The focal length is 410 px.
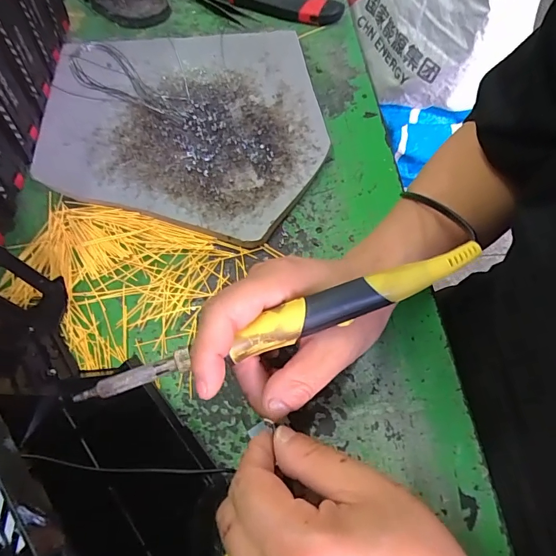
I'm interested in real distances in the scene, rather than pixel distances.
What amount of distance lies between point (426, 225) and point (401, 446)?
136mm

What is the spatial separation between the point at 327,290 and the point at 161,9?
0.482m

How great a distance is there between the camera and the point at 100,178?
342 millimetres

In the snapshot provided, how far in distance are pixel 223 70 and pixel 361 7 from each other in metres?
0.354

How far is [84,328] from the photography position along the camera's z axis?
11.00 inches

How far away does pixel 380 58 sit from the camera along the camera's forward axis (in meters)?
0.622

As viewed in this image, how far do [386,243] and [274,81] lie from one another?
24.0cm

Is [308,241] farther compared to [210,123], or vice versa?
[210,123]

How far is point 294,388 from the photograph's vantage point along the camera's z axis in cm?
20.2

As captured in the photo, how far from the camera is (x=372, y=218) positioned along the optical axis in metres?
0.335

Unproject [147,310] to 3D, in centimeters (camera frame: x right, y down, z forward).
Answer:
(-9.2, 2.3, 28.8)

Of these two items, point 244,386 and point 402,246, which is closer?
point 244,386

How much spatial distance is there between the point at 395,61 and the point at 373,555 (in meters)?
0.626

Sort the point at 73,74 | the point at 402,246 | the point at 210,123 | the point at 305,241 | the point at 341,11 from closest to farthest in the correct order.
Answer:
the point at 402,246
the point at 305,241
the point at 210,123
the point at 73,74
the point at 341,11

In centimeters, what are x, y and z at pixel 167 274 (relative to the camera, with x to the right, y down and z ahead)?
(-8.1, -0.3, 29.9)

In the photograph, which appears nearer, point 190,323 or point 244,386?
point 244,386

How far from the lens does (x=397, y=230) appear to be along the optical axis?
0.885 ft

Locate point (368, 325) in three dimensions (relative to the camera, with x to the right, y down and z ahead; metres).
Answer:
(0.047, 0.025, 0.213)

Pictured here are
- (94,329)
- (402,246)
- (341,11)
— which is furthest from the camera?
(341,11)

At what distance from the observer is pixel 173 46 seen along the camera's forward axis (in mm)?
445

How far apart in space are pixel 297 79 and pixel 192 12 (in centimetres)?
20.3

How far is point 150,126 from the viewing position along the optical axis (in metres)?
0.376

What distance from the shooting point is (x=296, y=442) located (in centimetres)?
19.5
